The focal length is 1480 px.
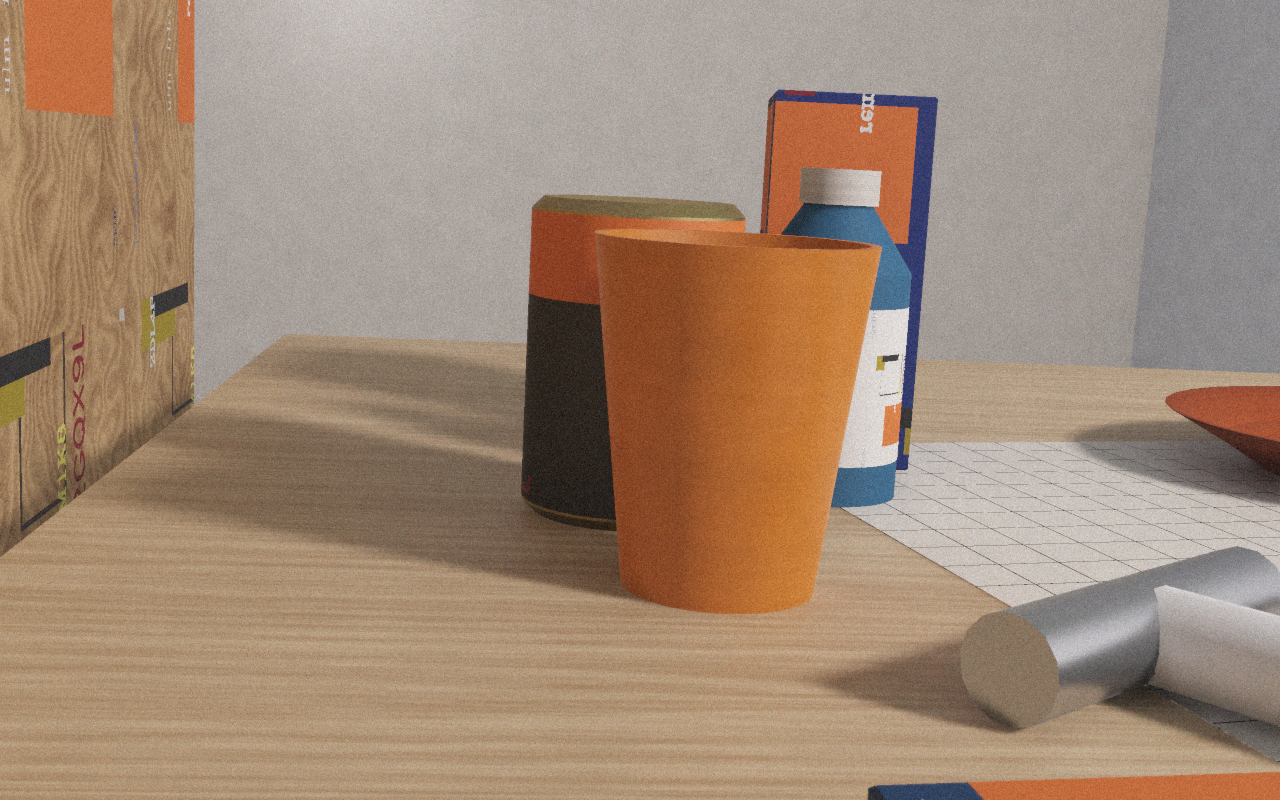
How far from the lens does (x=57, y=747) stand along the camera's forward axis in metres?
0.302

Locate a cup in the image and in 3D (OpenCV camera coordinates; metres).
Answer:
[728, 407], at (0.024, 0.002, 0.396)

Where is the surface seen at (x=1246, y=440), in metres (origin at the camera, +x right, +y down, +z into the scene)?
(0.253, 0.017, 0.617)

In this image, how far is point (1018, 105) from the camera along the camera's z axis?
13.166 feet

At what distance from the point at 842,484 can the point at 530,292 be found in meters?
0.137

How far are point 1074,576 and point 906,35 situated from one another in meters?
3.582

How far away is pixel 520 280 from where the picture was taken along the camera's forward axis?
3.614 m

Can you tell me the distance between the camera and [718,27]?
12.071ft

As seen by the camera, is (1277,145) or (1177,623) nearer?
(1177,623)

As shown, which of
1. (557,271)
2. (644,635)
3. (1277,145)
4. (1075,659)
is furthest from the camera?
(1277,145)

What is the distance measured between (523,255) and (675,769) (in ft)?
10.958

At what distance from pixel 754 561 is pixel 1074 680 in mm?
104

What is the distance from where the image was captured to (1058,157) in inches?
160.83

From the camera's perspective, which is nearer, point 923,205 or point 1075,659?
point 1075,659

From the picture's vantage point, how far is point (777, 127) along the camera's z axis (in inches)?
23.65

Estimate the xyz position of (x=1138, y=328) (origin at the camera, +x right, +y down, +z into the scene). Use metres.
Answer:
(1.436, -0.206, 4.258)

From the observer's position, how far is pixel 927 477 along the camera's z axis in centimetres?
61.0

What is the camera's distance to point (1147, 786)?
0.235m
